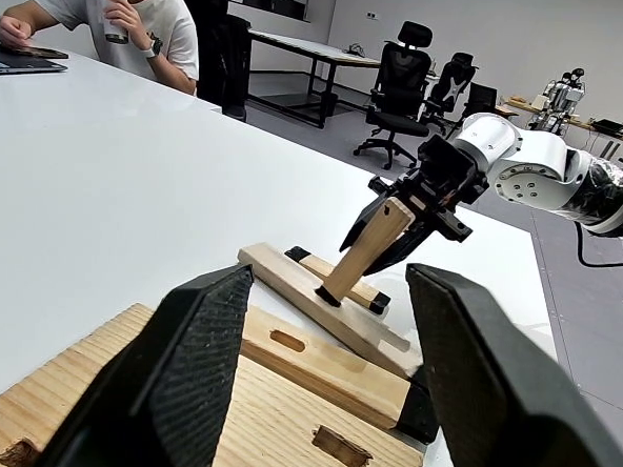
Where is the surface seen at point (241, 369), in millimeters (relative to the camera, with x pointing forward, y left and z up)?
(227, 50, -99)

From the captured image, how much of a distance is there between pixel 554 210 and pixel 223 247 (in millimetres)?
359

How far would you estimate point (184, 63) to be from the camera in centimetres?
111.2

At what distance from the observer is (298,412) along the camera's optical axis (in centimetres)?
20.8

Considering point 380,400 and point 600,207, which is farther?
point 600,207

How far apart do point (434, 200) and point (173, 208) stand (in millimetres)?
328

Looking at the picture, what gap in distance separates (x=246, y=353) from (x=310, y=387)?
0.057 metres

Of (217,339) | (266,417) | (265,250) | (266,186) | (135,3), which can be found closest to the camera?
(217,339)

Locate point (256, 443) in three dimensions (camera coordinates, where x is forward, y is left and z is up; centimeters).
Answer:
(18.7, 3.3, -12.7)

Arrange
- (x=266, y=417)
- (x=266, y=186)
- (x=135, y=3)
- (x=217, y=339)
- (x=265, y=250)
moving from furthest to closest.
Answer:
(x=135, y=3)
(x=266, y=186)
(x=265, y=250)
(x=266, y=417)
(x=217, y=339)

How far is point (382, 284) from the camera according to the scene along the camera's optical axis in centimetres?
39.2

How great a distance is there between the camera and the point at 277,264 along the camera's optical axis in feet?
1.120

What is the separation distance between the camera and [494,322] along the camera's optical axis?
61 mm

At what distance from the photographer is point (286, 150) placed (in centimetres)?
71.8

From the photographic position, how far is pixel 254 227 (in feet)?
1.424

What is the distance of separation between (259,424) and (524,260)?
0.515m

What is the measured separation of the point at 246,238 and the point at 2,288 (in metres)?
0.228

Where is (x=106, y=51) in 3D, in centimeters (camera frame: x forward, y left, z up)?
(105.6, 64.3, 57.2)

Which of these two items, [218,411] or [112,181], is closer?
[218,411]

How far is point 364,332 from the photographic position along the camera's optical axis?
0.287 metres

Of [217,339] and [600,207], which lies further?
[600,207]

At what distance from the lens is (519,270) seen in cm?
49.4

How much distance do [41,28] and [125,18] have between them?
0.332 meters
